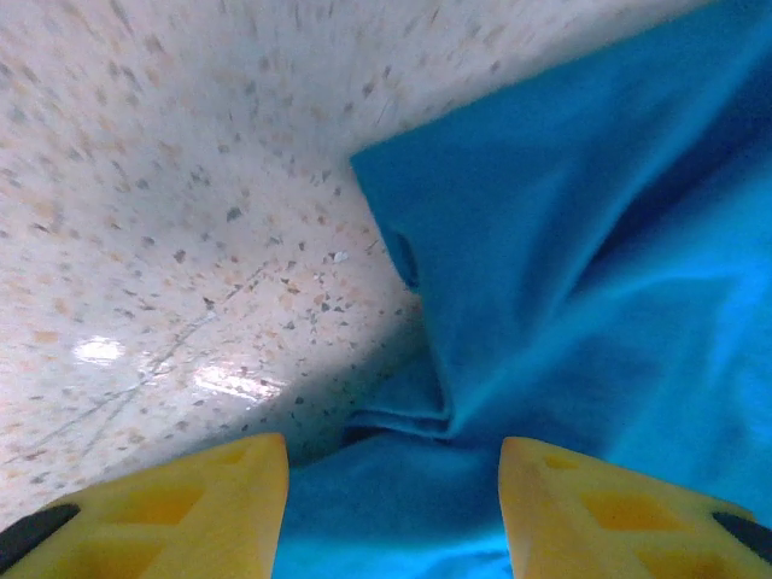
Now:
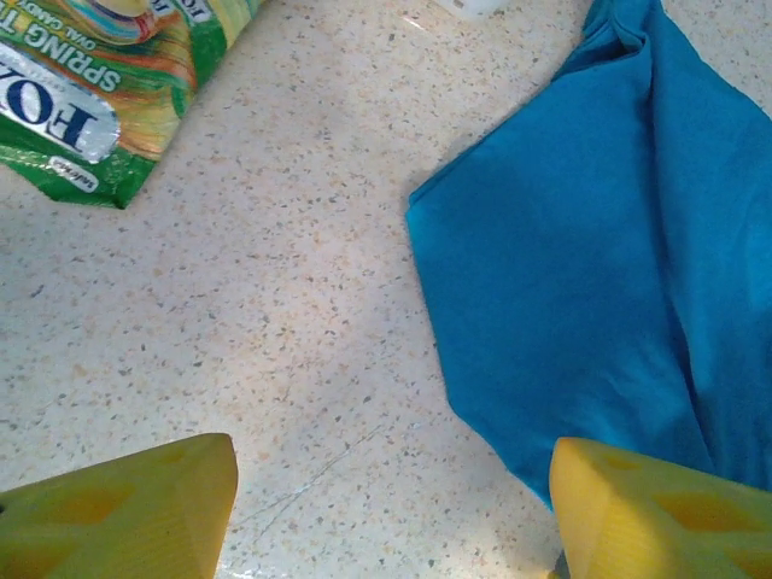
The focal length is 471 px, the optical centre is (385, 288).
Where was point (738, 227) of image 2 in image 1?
out of view
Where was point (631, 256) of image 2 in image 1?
out of view
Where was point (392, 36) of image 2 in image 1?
out of view
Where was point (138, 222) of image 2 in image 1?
out of view
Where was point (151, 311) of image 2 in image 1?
out of view
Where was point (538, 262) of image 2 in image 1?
out of view
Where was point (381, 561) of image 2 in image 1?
hidden
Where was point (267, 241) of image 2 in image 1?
out of view
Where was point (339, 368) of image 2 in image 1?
[161, 153]
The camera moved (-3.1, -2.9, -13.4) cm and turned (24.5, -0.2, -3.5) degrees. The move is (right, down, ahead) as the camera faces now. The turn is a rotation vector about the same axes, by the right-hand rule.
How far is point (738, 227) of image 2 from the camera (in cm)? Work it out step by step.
Match in image 1: out of view, so can't triangulate
Depth ≈ 31.0 cm
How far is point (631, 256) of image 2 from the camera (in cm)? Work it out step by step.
Match in image 1: out of view, so can't triangulate
Depth ≈ 29.8 cm
